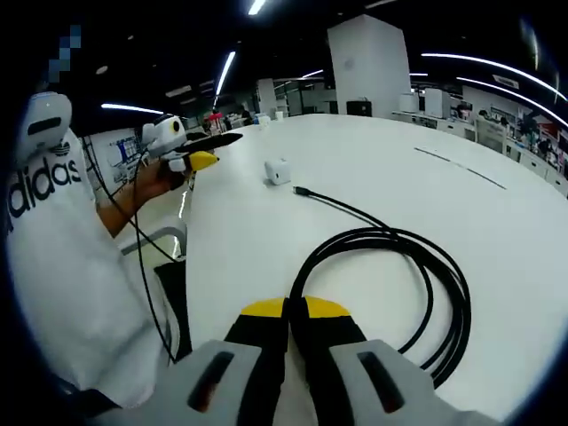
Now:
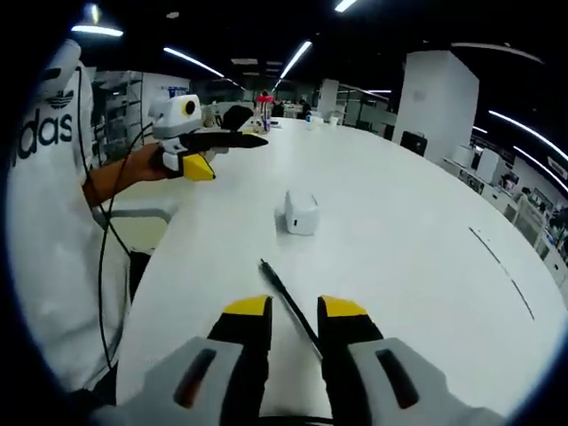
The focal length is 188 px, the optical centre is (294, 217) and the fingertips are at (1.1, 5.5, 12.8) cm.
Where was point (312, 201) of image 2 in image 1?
[281, 160]
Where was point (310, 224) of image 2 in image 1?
[286, 173]
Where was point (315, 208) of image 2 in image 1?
[285, 162]
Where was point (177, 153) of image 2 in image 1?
[181, 157]
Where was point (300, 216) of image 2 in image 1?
[278, 169]
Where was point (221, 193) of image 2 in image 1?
[217, 187]
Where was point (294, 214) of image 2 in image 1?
[274, 170]
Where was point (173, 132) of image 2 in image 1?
[168, 148]
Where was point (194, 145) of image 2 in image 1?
[191, 149]
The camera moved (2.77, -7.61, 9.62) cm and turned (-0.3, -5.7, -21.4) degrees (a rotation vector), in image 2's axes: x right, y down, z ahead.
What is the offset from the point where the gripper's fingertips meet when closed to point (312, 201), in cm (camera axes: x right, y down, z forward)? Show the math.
Match in image 1: (281, 160)
Lens distortion: small
Without the rotation = (281, 160) rotated by (0.3, 5.7, 21.4) degrees = (321, 161)
Shift in y = 161 − 201 = -40 px
Pixels from centre = 161 − 217 = -56 px
Depth = (focal length × move down − pixels from centre × move ahead) / shift = (188 × (-7.61) − (-56) × 9.62) / (-40) = (-1430.68 − (-538.72)) / (-40) = -891.96 / (-40) = 22.3 cm
Right of the camera = (x − centre x) × depth / focal length = (312 − 294) × 22.3 / 188 = 2.1 cm
Down from the camera = (y − centre y) × depth / focal length = (201 − 217) × 22.3 / 188 = -1.9 cm
From the fingertips = (right, down, depth) − fingertips = (2.1, -1.9, 22.3) − (1.1, 5.5, 12.8) = (1.0, -7.4, 9.5) cm
Between the fingers? no
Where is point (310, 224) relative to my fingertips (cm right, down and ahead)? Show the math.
Match in image 1: (286, 173)
Lens distortion: small
Without the rotation = (286, 173) rotated by (0.3, 5.7, 21.4) degrees = (321, 175)
Shift in y = 175 − 224 = -49 px
Pixels from centre = 175 − 217 = -42 px
Depth = (focal length × move down − pixels from centre × move ahead) / shift = (188 × (-7.61) − (-42) × 9.62) / (-49) = (-1430.68 − (-404.04)) / (-49) = -1026.64 / (-49) = 21.0 cm
Right of the camera = (x − centre x) × depth / focal length = (310 − 294) × 21.0 / 188 = 1.8 cm
Down from the camera = (y − centre y) × depth / focal length = (224 − 217) × 21.0 / 188 = 0.8 cm
From the fingertips = (right, down, depth) − fingertips = (1.8, 0.8, 21.0) − (1.1, 5.5, 12.8) = (0.7, -4.7, 8.2) cm
Between the fingers? no
